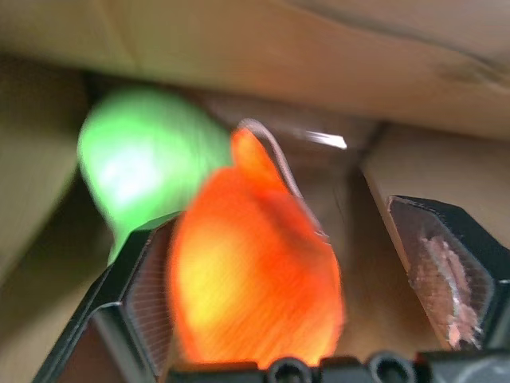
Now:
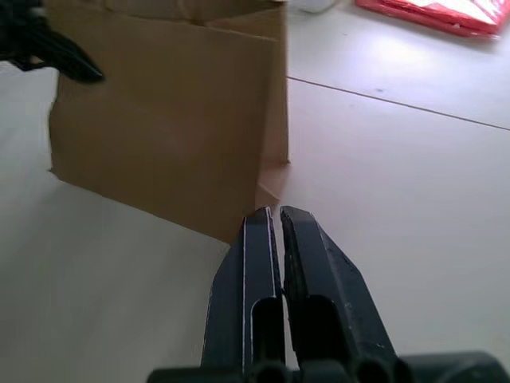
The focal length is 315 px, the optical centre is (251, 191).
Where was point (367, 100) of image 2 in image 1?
out of view
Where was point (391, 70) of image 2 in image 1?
out of view
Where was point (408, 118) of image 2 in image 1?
out of view
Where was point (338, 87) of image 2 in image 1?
out of view
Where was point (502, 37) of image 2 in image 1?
out of view
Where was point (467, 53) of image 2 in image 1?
out of view
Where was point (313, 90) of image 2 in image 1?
out of view
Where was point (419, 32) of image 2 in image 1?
out of view
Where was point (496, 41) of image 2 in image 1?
out of view
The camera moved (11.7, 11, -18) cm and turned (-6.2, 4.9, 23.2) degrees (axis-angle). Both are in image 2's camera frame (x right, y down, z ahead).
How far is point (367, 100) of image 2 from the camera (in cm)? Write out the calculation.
Match in image 1: out of view, so can't triangulate
Depth by eye ~ 36.1 cm
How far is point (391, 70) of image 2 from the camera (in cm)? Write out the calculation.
Match in image 1: out of view, so can't triangulate
Depth by eye ~ 40.2 cm
